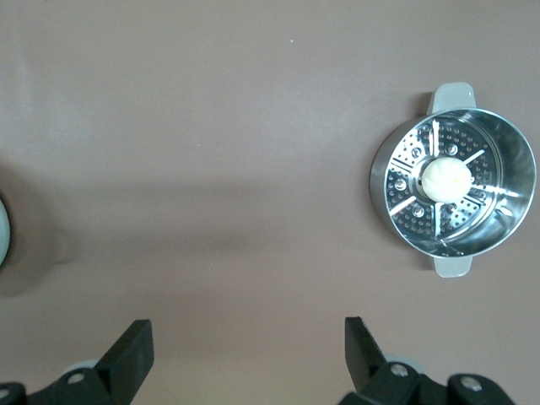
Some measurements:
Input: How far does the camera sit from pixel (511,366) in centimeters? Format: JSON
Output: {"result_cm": 63.6}
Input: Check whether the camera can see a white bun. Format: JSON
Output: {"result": true}
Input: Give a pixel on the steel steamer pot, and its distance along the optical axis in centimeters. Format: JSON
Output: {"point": [506, 152], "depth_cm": 54.6}
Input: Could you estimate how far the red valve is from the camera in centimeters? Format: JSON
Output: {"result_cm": null}
